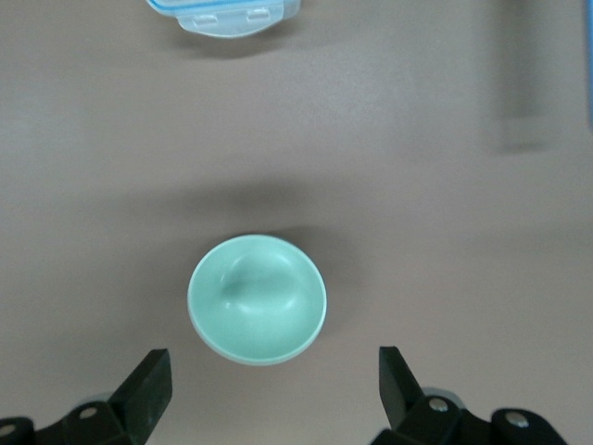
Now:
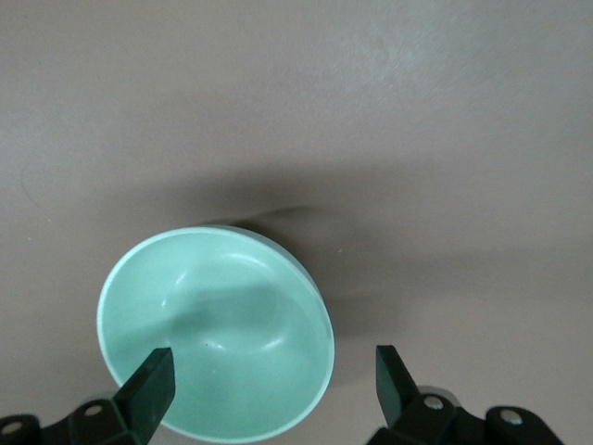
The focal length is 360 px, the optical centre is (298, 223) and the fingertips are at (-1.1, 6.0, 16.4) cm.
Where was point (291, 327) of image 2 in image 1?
[298, 295]
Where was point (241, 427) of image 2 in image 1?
[262, 353]
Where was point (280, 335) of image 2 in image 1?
[291, 299]
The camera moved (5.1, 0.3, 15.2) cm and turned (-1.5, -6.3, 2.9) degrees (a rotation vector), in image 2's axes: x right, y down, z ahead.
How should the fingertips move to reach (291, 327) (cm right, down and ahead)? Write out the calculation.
In image 1: (298, 295)
Lens distortion: small
Corrected for the turn = (298, 295) rotated by (1.5, 6.3, -2.9) degrees = (341, 285)
Disparity in x = 341 - 291 = 50 px
Pixels from centre = 341 - 298 = 43 px
Depth = (focal length * move right - pixels from centre * move ahead) / disparity = (360 * 5.1 - 43 * 15.2) / 50 = (1836 - 653.6) / 50 = 1182.4 / 50 = 23.6 cm
Right of the camera = (x - centre x) * depth / focal length = (291 - 298) * 23.6 / 360 = -0.5 cm
Down from the camera = (y - centre y) * depth / focal length = (327 - 223) * 23.6 / 360 = 6.8 cm
Offset = (right, down, depth) - fingertips = (-0.5, 6.8, 23.6) - (-1.1, 6.0, 16.4) = (0.6, 0.8, 7.2) cm
Is that point where the fingertips would close? no
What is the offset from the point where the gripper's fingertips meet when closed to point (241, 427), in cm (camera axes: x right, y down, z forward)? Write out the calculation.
In image 1: (262, 353)
Lens distortion: small
Corrected for the turn = (262, 353) rotated by (1.5, 6.3, -2.9) degrees = (308, 343)
Disparity in y = 343 - 427 = -84 px
Pixels from centre = 343 - 223 = 120 px
Depth = (focal length * move down - pixels from centre * move ahead) / disparity = (360 * 0.3 - 120 * 15.2) / (-84) = (108 - 1824) / (-84) = -1716 / (-84) = 20.4 cm
Right of the camera: about -3.3 cm
Down from the camera: about 11.7 cm
Offset = (right, down, depth) - fingertips = (-3.3, 11.7, 20.4) - (-1.1, 6.0, 16.4) = (-2.2, 5.7, 4.0) cm
Is that point where the fingertips would close? no
